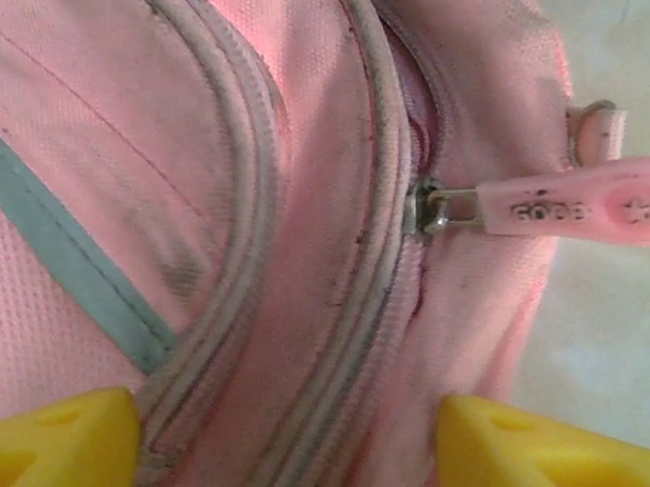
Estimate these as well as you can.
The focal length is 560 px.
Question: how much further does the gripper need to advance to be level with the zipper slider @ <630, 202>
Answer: roughly 0.6 cm

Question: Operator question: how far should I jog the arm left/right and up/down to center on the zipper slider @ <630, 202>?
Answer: 5.1 cm right / 3.8 cm up

